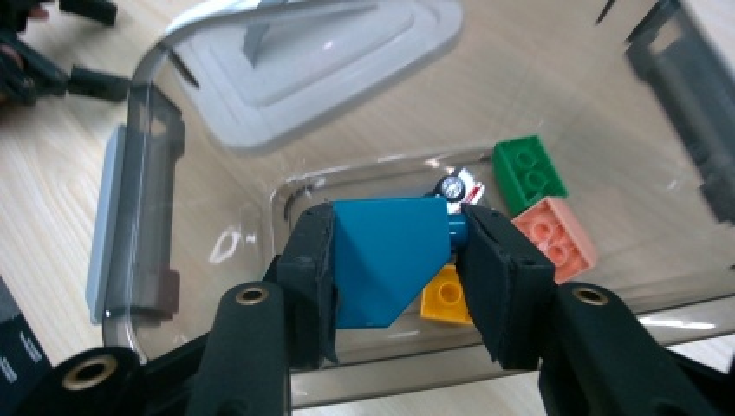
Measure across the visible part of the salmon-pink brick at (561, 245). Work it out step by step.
Physical span ≈ 4.8 cm
Edge pixels: (534, 204), (580, 273)
Apparent span = √((580 − 534)² + (273 − 204)²) = 83 px
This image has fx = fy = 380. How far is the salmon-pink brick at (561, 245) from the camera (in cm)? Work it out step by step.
Depth = focal length × physical span ÷ apparent span = 380 × 4.8 ÷ 83 = 22.0 cm
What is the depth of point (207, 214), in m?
0.276
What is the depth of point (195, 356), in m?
0.067
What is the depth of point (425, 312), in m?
0.217
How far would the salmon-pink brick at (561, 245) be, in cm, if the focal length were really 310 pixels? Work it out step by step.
Depth = focal length × physical span ÷ apparent span = 310 × 4.8 ÷ 83 = 17.9 cm
